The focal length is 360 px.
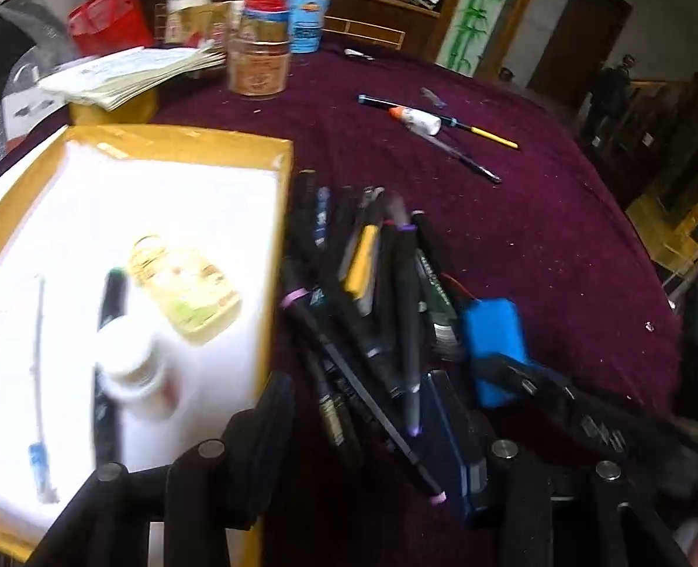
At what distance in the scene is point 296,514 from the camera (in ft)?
0.505

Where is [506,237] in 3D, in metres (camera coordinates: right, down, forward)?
(0.163, -0.048, 0.348)

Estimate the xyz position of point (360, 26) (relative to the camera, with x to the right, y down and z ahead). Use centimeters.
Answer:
(3.4, -91.1, 104.6)

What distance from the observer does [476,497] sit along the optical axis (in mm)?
65

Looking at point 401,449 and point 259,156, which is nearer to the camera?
point 401,449

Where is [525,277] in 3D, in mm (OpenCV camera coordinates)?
(167, -6, 315)

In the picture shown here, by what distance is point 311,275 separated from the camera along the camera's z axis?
0.231m

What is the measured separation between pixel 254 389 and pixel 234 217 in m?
0.143

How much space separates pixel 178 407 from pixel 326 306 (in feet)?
0.345

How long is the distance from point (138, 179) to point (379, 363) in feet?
0.836

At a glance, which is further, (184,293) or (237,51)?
(237,51)

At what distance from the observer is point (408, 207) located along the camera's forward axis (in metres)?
0.337

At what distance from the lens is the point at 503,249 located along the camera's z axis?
1.097ft

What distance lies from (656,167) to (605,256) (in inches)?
113.93

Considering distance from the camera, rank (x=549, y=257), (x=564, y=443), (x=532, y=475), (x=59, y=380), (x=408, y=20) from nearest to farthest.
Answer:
(x=532, y=475)
(x=59, y=380)
(x=564, y=443)
(x=549, y=257)
(x=408, y=20)

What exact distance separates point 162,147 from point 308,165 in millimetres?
144

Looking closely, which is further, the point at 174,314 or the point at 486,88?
the point at 486,88

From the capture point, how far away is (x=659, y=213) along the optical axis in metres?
1.641

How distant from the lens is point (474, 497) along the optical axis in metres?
0.065

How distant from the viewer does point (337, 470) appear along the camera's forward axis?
174 mm

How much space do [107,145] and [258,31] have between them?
22.2cm

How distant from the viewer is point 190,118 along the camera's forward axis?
35.8cm

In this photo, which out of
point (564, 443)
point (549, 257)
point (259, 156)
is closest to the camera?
point (564, 443)
